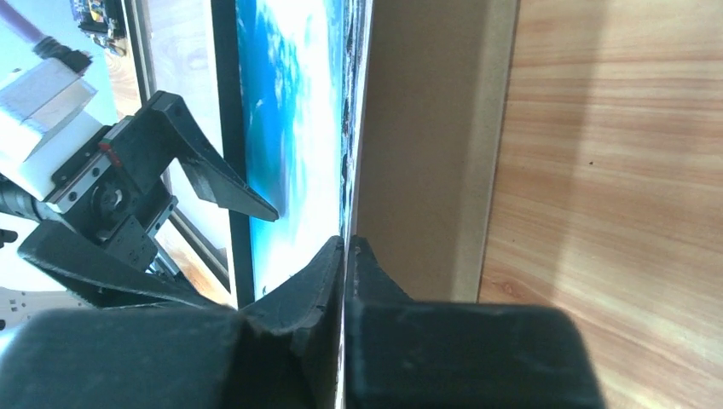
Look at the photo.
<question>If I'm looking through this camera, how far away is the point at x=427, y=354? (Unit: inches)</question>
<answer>1.2 inches</answer>
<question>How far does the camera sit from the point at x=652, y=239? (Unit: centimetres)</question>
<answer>12.2 centimetres</answer>
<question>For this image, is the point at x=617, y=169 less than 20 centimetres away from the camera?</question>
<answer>yes</answer>
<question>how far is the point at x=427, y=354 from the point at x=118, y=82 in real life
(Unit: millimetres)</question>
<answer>911 millimetres</answer>
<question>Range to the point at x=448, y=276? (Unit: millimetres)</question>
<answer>192 millimetres</answer>
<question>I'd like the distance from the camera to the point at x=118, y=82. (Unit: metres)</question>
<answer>0.747 metres</answer>
